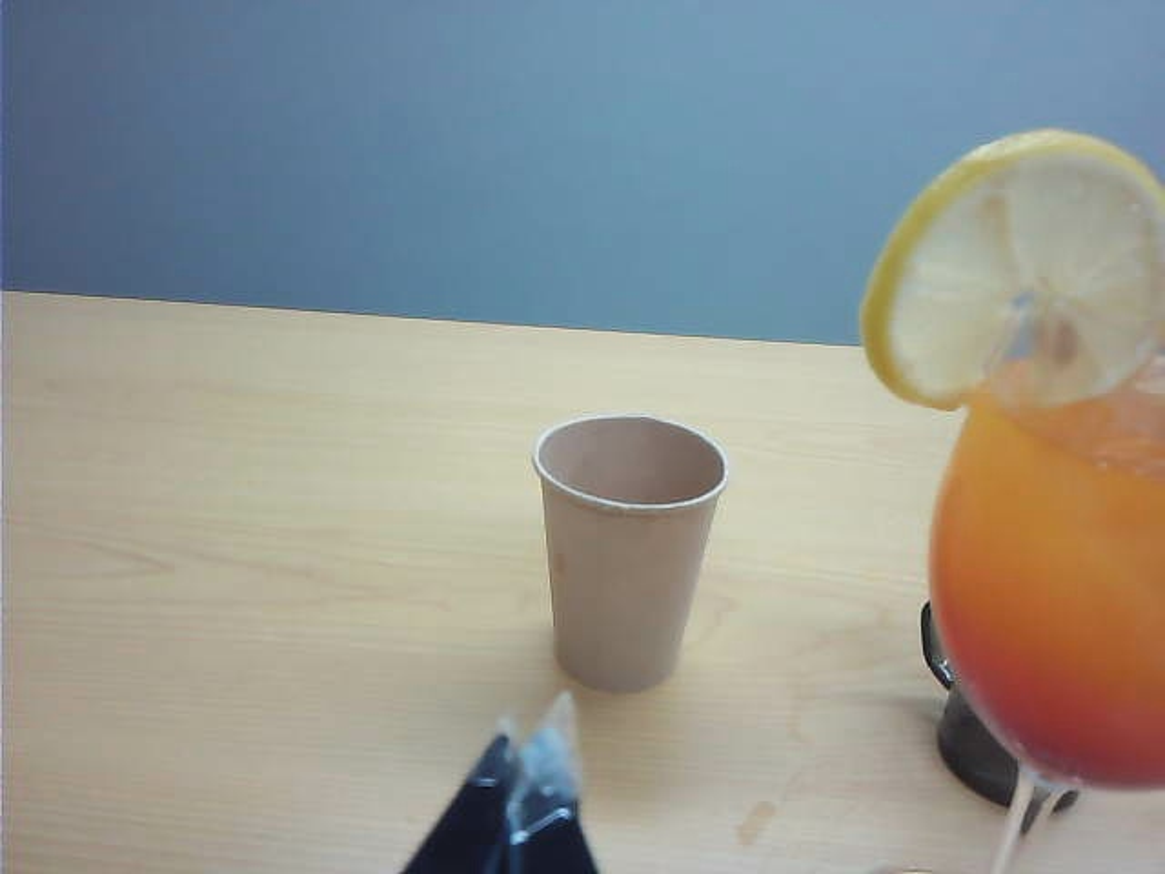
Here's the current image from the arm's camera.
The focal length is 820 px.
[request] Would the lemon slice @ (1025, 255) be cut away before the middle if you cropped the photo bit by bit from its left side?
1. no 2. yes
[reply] 1.
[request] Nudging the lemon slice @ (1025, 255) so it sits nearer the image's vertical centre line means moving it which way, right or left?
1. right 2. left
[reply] 2.
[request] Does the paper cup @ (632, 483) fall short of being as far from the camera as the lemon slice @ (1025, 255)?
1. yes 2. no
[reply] 2.
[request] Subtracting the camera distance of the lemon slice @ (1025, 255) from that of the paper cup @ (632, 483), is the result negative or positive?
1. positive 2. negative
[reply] 1.
